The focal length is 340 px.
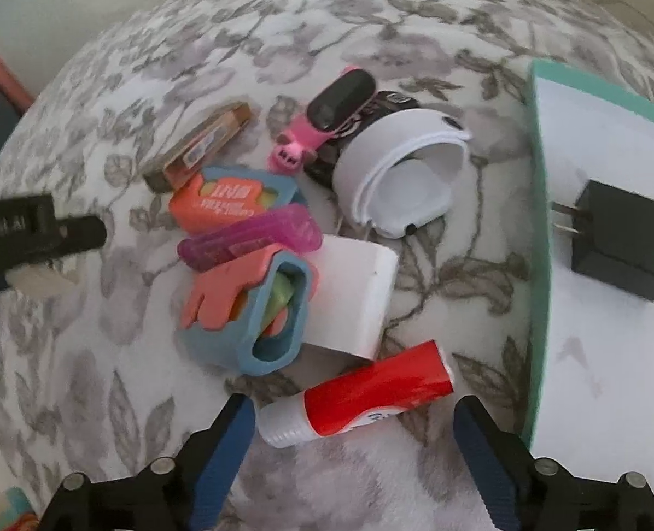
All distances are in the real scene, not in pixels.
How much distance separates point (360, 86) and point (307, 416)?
0.468 feet

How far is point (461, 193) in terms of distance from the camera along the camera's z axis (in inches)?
6.00

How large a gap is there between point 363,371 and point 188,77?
11.29 inches

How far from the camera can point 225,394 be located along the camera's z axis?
0.140 meters

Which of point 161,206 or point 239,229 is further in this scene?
point 161,206

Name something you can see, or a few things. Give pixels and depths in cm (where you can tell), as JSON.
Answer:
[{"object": "white box", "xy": [354, 300], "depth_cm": 11.7}, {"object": "pink watch", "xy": [329, 112], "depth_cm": 13.6}, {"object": "black charger", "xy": [624, 246], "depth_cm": 9.6}, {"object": "white band", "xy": [403, 175]}, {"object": "purple tube", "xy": [252, 240], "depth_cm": 12.5}]

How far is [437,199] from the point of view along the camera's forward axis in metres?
0.142

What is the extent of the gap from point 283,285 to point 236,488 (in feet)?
0.316

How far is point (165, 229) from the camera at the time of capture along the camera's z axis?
18.5cm

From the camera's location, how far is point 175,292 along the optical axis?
166 mm

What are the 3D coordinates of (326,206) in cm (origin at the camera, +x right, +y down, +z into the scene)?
(-0.1, -2.9, 16.4)

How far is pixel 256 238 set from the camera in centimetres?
12.4

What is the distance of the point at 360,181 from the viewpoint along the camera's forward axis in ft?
0.402

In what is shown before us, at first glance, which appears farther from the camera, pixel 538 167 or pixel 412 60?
pixel 412 60

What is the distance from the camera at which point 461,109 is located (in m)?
0.173

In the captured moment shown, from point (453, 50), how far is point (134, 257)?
24.9 cm

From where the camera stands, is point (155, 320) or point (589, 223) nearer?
point (589, 223)

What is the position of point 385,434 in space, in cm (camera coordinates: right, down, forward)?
(2.3, 6.6, 12.0)
